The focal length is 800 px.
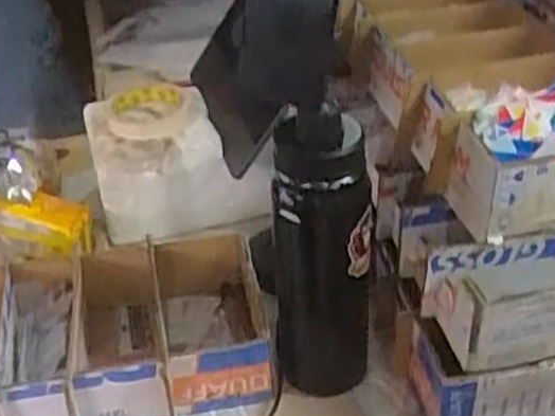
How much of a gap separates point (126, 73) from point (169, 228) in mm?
537

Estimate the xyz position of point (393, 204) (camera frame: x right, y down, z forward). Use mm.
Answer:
(104, -3, 710)

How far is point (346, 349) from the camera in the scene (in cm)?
79.6

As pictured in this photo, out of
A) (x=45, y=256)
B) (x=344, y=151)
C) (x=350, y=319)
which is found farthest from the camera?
(x=45, y=256)

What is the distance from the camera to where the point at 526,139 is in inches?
24.85

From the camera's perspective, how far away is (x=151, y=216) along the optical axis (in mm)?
935

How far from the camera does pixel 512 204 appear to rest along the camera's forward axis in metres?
0.60

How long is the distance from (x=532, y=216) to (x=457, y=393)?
0.15m

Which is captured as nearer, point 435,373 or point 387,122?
point 435,373

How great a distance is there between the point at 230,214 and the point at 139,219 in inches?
4.30

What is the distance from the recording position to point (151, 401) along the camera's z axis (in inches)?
26.76

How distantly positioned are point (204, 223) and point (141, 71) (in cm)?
55.2

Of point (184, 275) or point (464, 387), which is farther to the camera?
point (184, 275)

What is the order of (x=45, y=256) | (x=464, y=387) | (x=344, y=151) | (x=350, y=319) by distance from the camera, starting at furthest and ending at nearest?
(x=45, y=256), (x=350, y=319), (x=464, y=387), (x=344, y=151)

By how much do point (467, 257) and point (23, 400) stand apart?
1.226 feet

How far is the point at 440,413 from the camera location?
640mm

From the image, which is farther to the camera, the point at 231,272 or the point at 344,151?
the point at 231,272

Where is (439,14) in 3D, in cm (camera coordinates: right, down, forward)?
(16.7, -20.0, 81.7)

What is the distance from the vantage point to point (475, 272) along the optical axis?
64.1 cm

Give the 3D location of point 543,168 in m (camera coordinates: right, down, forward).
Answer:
(0.195, -0.029, 0.577)

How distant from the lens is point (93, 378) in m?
0.65

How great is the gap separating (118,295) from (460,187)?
36.1 cm

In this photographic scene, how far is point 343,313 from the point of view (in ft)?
2.47
